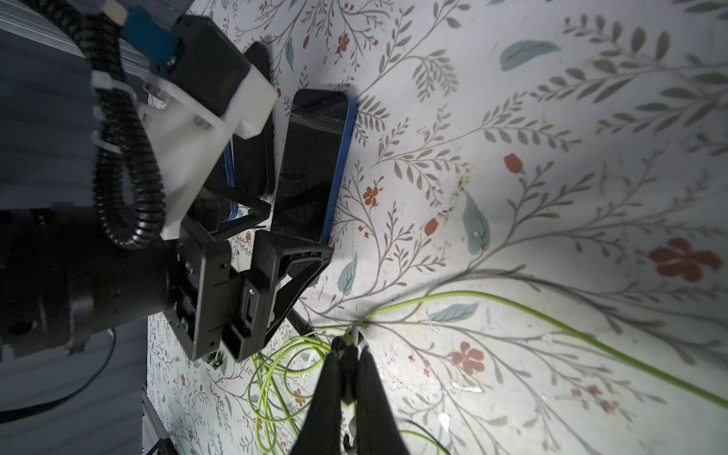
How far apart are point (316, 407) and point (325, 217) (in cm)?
14.3

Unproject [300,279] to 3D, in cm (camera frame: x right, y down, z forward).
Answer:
(-3.3, 3.4, 16.5)

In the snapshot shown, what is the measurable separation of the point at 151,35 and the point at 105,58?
2.0cm

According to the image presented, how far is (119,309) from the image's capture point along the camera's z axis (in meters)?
0.113

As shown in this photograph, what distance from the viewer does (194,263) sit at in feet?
0.383

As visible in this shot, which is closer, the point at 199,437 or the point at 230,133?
the point at 230,133

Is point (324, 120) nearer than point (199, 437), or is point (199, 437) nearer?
point (324, 120)

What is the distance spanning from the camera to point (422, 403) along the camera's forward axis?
0.497 ft

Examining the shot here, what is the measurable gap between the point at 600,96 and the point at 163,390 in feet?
2.320

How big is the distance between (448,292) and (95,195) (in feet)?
0.551

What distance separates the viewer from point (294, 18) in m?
0.231

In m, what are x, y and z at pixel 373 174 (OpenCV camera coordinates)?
(0.014, -0.031, 0.175)

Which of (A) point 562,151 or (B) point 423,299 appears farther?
(B) point 423,299

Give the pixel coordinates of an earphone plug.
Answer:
(346, 339)

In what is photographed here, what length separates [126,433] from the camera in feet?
1.936

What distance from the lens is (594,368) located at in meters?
0.103

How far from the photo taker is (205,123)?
0.117 m

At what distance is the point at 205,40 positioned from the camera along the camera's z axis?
10.8cm
